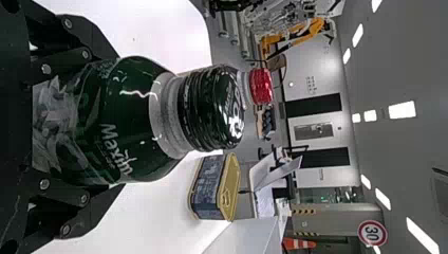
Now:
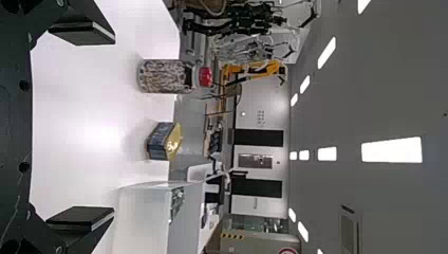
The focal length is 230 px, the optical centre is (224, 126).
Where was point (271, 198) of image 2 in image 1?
[337, 167]
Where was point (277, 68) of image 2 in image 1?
[321, 25]
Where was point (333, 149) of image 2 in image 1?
[409, 104]
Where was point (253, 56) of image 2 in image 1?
[292, 20]
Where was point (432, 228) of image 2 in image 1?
out of view
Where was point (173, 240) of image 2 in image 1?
out of view
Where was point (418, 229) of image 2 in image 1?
out of view
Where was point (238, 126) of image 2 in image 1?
[288, 98]
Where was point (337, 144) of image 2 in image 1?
[413, 98]
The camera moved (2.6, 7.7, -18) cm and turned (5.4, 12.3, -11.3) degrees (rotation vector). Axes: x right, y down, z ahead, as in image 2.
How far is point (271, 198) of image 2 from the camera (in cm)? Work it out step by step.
In image 1: (337, 167)
Lens distortion: small
Corrected for the turn = (337, 167) rotated by (-5.4, -12.3, 11.3) degrees = (272, 202)
Parallax in y = 202 - 198 = 4 px, too small to triangulate
Estimated depth ≈ 779.5 cm
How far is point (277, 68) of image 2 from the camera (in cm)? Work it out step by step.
In image 1: (321, 25)
Lens distortion: small
Corrected for the turn = (321, 25) rotated by (-5.4, -12.3, 11.3) degrees = (279, 70)
Parallax in x = 279 - 277 = 2 px, too small to triangulate
Estimated depth ≈ 566.4 cm
